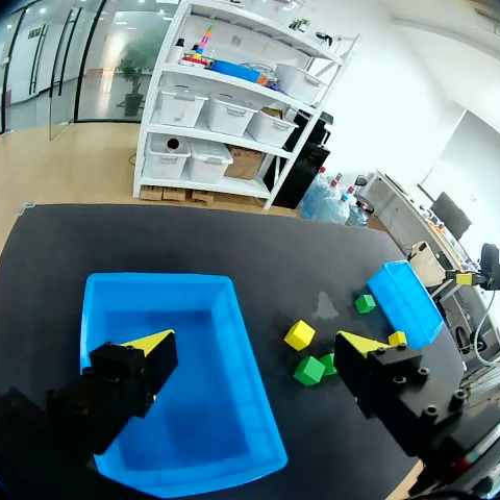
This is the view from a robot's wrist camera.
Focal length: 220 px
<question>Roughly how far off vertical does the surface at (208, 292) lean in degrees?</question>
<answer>4 deg</answer>
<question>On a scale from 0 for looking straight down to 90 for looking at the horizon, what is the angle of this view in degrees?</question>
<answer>48 deg</answer>
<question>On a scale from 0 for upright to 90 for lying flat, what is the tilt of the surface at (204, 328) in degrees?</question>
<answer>88 deg</answer>
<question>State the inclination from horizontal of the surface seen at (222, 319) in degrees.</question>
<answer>85 deg</answer>
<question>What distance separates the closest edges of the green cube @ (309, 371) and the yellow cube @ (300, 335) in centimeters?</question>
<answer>1.9 centimeters</answer>
